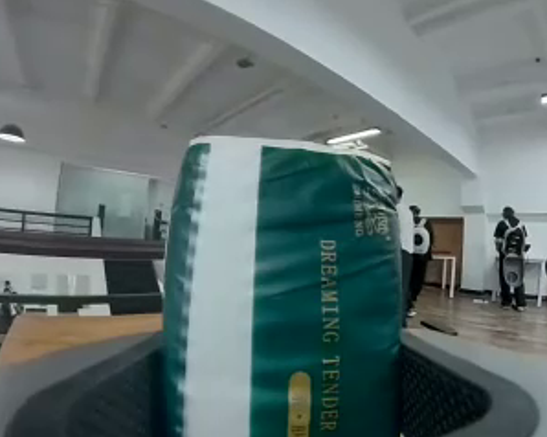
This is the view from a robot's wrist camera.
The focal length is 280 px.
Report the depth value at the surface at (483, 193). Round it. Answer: It's roughly 406 centimetres from the lens.
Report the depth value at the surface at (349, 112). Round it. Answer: It's roughly 490 centimetres from the lens.
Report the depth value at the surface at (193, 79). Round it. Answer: It's roughly 425 centimetres from the lens.
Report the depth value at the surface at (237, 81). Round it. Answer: It's roughly 430 centimetres from the lens.
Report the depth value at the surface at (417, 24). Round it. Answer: It's roughly 245 centimetres from the lens.
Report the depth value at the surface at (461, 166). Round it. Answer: It's roughly 351 centimetres from the lens.
